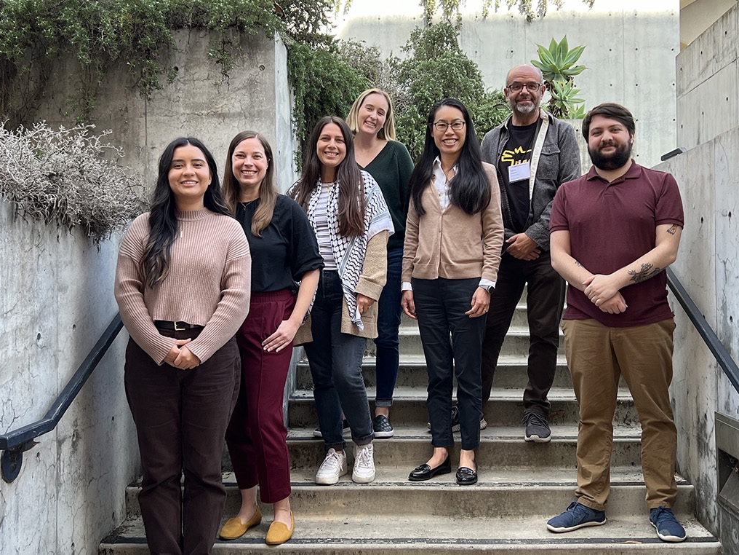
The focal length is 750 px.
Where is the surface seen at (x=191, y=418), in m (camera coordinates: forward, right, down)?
(2.76, -0.65, 0.51)

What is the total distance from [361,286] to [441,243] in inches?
16.3

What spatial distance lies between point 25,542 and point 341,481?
138cm

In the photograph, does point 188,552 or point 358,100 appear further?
point 358,100

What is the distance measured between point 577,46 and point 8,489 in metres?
11.2

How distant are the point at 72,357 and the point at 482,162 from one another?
1.97 metres

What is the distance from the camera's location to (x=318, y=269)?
10.2ft

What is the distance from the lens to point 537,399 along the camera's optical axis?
3.76m

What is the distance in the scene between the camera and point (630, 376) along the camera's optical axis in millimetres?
2982

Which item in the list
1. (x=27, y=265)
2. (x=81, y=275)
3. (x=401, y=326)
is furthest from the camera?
(x=401, y=326)

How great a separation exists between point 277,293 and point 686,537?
197 centimetres

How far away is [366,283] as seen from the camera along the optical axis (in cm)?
333

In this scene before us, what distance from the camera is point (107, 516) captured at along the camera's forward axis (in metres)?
3.31

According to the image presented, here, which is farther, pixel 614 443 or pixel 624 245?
pixel 614 443

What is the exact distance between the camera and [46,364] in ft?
9.16

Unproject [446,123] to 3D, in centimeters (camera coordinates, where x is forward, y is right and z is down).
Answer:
(341, 35, -71)

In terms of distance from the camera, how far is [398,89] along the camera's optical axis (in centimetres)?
898

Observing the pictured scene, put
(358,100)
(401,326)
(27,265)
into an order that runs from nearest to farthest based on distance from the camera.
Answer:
(27,265) → (358,100) → (401,326)

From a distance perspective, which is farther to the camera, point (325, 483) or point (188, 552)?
point (325, 483)

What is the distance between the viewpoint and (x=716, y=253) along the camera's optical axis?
120 inches

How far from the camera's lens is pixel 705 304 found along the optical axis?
3178mm

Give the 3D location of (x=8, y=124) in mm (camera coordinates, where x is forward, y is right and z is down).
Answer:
(4366, -2069, -879)

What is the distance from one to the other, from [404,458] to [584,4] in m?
10.3
